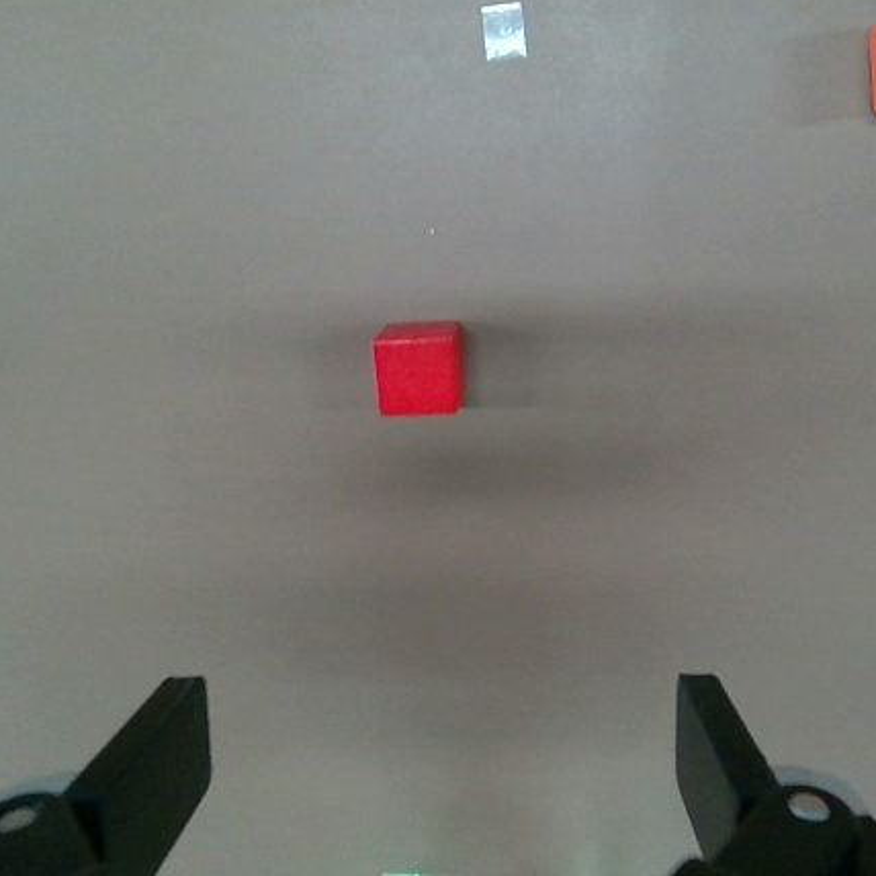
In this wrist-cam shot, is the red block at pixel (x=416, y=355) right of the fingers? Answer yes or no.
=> No.
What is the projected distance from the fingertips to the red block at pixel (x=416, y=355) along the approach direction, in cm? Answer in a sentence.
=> In the gripper's forward direction, the gap from the tips to the red block at pixel (x=416, y=355) measures 31.5 centimetres.
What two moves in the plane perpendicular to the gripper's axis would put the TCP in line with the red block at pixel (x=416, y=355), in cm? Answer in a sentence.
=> To line the gripper up with the red block at pixel (x=416, y=355) in its own frame, it should move 3.6 centimetres left and 5.8 centimetres up.
